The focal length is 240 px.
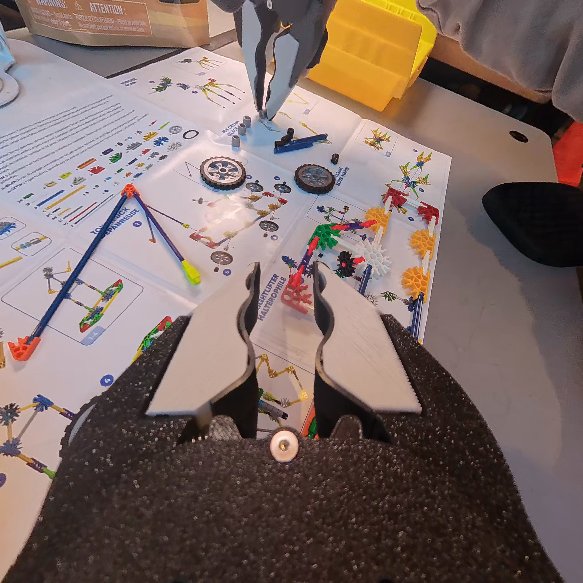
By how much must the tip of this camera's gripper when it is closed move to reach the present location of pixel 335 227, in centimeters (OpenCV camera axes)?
(4.1, -4.5, 7.5)

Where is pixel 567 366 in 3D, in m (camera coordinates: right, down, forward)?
(0.245, 0.067, 0.217)

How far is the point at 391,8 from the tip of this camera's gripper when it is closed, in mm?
586

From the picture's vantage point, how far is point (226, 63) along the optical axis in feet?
1.229

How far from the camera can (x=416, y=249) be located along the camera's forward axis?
25.4cm

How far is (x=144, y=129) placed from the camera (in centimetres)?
26.7

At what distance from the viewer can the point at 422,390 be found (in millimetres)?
68

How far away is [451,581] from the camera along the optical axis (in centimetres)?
3.7

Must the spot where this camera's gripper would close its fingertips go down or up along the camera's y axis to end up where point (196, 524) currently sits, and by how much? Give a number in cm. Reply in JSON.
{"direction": "down", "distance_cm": 5.4}

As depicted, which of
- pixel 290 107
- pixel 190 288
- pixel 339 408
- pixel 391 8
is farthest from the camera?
pixel 391 8

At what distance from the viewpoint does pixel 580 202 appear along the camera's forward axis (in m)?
0.323

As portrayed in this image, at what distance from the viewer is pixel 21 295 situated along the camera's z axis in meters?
0.163

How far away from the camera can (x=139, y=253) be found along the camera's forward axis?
195 mm

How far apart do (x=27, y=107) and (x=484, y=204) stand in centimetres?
52.4

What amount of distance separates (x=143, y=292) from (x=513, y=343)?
314mm

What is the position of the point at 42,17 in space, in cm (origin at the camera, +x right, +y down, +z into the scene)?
(-30.8, -33.9, 30.3)

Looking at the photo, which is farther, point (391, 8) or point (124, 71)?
point (391, 8)

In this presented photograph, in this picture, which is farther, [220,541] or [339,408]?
[339,408]

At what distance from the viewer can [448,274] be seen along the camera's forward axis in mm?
246

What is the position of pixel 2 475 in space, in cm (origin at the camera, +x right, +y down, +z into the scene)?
(-14.4, 9.1, 12.2)

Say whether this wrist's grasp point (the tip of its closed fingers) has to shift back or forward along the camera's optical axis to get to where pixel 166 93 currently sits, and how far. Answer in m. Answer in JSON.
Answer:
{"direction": "forward", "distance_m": 0.154}

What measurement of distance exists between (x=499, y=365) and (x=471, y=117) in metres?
0.470

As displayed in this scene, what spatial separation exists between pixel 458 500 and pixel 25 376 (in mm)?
210

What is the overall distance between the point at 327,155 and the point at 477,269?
0.713ft

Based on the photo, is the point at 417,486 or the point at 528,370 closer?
the point at 417,486

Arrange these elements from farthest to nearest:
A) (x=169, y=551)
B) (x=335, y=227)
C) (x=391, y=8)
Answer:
(x=391, y=8) > (x=335, y=227) > (x=169, y=551)

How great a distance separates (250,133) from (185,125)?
0.075m
